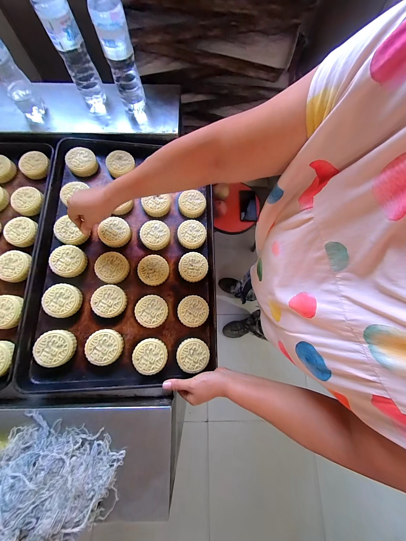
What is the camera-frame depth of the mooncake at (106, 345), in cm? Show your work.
Edges: (84, 347), (123, 347)
Physical size across the view ≈ 8.3 cm
Apparent size = 123 − 84 = 39 px
Focal length ≈ 200 px
Depth = focal length × physical size / apparent size = 200 × 8.3 / 39 = 42.6 cm
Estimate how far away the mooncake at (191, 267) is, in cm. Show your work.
Edges: (192, 251), (192, 282)
Physical size across the view ≈ 7.5 cm
Apparent size = 282 − 251 = 31 px
Depth = focal length × physical size / apparent size = 200 × 7.5 / 31 = 48.4 cm
